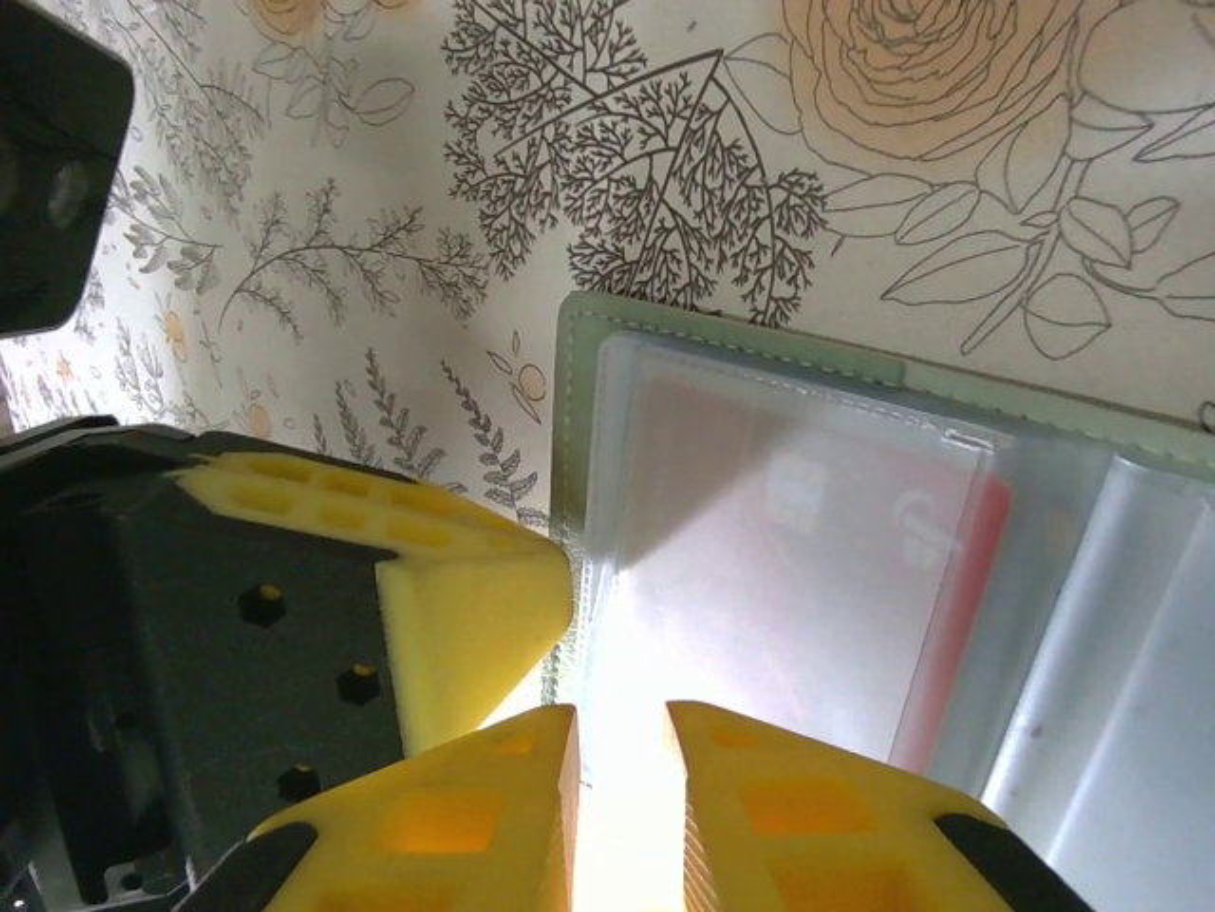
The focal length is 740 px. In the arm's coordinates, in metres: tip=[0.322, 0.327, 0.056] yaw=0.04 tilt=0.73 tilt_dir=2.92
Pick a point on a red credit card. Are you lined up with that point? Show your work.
Red credit card: pixel (955, 589)
Spot straight below the gripper: (756, 635)
Offset right in the picture: about 0.029 m
Offset up in the picture: about 0.017 m
Picture right, in the arm's axes = (cos(yaw), sin(yaw)) = (cos(0.04), sin(0.04)) = (0.999, 0.040)
Picture up, in the arm's axes = (-sin(yaw), cos(yaw)) = (-0.040, 0.999)
Move = offset right * picture right + offset up * picture up = 0.029 * (0.999, 0.040) + 0.017 * (-0.040, 0.999) = (0.028, 0.018) m
Target = tip + move = (0.322, 0.327) + (0.028, 0.018) = (0.350, 0.345) m
Length of the move = sqrt(0.028^2 + 0.018^2) = 0.033 m
Lined up (within 0.02 m)? 0.033 >= 0.02, so no
